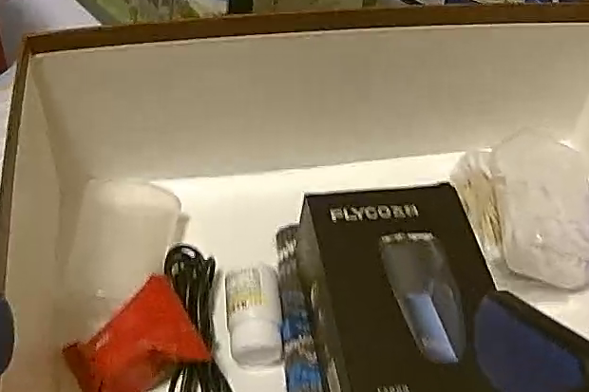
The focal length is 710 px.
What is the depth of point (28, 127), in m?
0.325
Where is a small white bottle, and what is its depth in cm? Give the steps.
Pixel: (251, 287)
Edge pixels: (250, 267), (258, 366)
Size in the image = sqrt((258 - 250)**2 + (366 - 267)**2) = 99 px
Physical size ~ 5.0 cm
Distance = focal length * physical size / size in the image = 710 * 5.0 / 99 = 35.9 cm
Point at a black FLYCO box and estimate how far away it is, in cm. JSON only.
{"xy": [393, 266], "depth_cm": 31.0}
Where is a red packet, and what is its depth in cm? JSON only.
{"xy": [150, 334], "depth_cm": 31.4}
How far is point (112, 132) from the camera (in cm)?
38.8
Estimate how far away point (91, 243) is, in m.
0.386
